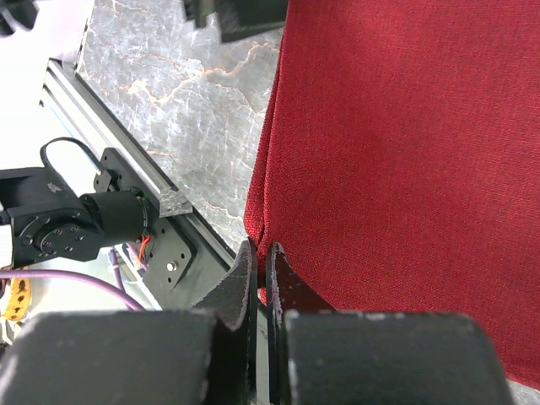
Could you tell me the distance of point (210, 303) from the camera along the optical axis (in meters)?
0.081

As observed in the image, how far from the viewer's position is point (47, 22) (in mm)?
481

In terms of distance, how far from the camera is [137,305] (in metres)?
0.406

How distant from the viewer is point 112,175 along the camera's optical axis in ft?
1.367

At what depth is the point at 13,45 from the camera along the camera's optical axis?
0.473 metres

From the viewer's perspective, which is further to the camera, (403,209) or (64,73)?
(64,73)

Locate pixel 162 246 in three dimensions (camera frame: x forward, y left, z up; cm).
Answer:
(37.8, 12.2, -5.0)

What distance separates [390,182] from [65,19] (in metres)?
0.533

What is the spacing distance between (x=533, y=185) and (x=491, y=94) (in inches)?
2.11

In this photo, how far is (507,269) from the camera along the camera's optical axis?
18.1 cm

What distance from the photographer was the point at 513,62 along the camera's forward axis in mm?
175

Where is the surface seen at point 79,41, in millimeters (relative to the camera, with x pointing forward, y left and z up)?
(462, 267, 229)

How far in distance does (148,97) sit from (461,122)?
32.7 centimetres

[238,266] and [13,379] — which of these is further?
[238,266]

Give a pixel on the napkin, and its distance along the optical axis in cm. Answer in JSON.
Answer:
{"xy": [405, 169], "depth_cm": 19.8}

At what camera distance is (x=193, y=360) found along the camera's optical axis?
0.032m

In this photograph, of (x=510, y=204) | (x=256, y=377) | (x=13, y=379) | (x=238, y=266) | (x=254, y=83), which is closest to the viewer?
(x=13, y=379)

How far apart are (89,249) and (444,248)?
312 millimetres
